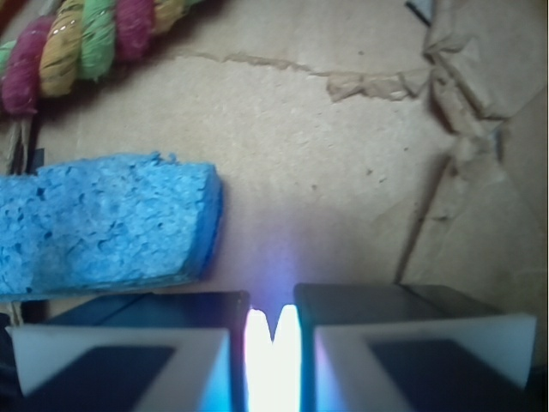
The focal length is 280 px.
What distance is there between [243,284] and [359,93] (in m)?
0.056

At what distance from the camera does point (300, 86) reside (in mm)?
70

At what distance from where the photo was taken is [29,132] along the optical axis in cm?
7.4

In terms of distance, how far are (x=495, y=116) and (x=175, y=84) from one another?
8.0 centimetres

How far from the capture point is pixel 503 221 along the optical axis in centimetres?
6.4

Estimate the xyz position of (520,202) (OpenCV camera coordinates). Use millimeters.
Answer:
(63, -2, 63)

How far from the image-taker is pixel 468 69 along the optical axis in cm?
6.3

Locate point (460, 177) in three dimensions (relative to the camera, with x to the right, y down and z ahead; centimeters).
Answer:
(4.2, -0.7, 5.7)

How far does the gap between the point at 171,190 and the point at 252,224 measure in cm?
2.2

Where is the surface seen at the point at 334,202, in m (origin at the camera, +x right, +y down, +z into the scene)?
(0.018, -0.002, 0.070)

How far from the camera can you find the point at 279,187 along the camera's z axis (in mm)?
72

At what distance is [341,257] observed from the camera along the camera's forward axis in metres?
0.071

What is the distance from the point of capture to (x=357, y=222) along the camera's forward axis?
7.0 cm

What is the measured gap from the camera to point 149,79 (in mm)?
74

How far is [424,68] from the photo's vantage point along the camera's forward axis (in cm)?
6.5

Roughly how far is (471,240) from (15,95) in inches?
4.48

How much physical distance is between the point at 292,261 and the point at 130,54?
65 mm
